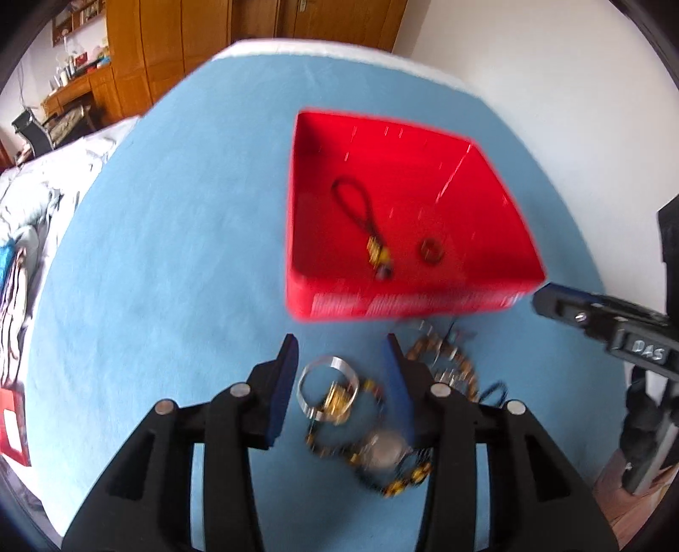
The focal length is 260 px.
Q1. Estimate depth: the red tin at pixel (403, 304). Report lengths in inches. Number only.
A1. 8.0

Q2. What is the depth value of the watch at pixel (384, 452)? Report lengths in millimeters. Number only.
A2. 169

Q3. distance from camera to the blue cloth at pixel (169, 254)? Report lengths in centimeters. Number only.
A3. 21.5

